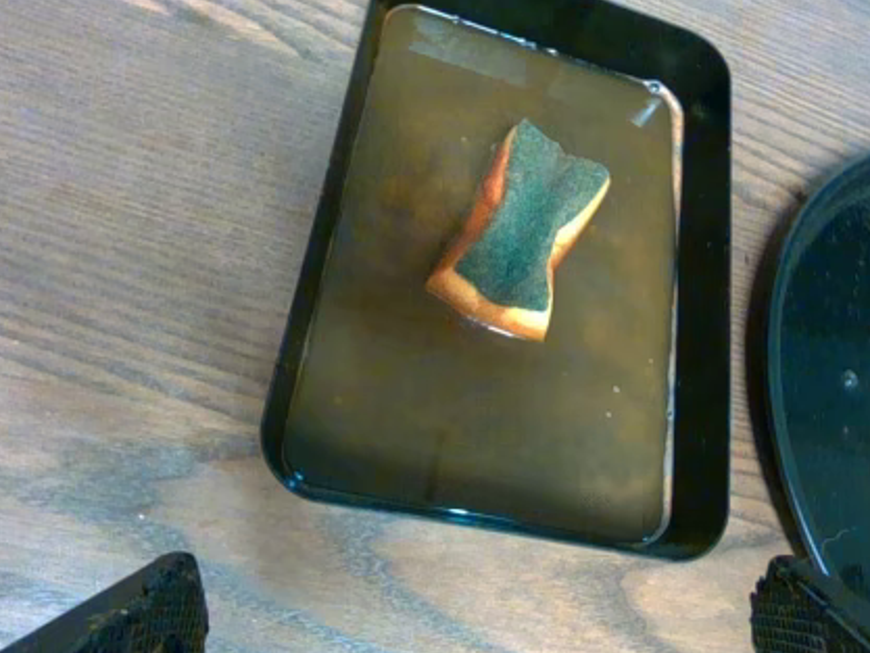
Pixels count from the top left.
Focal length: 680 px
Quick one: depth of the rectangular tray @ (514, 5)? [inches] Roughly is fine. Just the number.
14
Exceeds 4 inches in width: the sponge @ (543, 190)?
no
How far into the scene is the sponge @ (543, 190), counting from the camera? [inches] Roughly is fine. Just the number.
12
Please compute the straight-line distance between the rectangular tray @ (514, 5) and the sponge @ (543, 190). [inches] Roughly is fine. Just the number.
4
